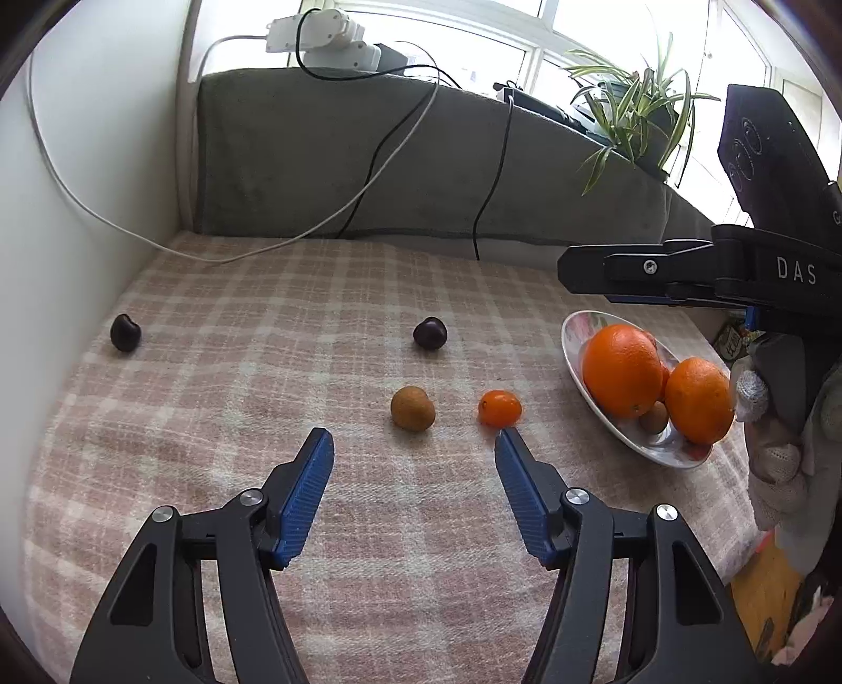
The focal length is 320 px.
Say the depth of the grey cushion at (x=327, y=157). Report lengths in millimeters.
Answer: Maybe 291 millimeters.
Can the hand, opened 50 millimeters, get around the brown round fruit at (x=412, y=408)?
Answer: yes
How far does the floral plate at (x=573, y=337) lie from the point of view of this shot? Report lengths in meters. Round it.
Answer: 0.25 meters, roughly.
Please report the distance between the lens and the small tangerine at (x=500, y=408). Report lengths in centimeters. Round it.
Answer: Roughly 19 centimeters from the viewpoint.
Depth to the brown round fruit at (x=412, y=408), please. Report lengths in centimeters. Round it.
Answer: Roughly 18 centimeters.
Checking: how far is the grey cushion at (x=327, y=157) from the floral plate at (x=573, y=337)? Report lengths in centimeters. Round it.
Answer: Looks like 30 centimeters.
